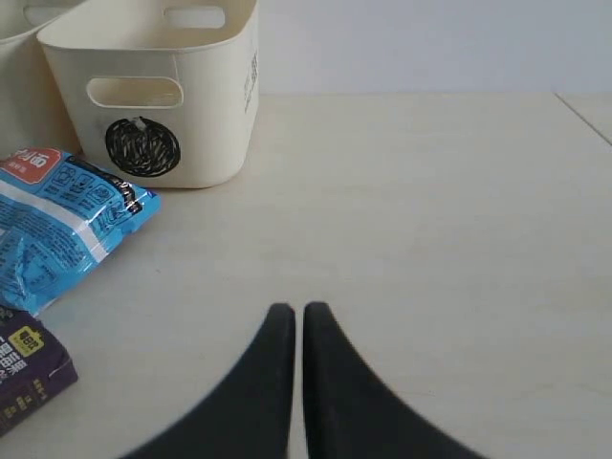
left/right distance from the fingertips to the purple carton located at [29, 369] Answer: 0.158 meters to the left
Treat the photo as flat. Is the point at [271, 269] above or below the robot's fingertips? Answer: above
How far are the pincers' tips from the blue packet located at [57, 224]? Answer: approximately 0.294 meters
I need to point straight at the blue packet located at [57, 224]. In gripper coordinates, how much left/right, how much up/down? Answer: 0.179 meters to the left and 0.061 meters down
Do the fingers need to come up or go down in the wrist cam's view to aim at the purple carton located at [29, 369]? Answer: down
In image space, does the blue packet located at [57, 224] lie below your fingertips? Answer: no
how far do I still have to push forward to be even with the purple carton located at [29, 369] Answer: approximately 0.127 meters
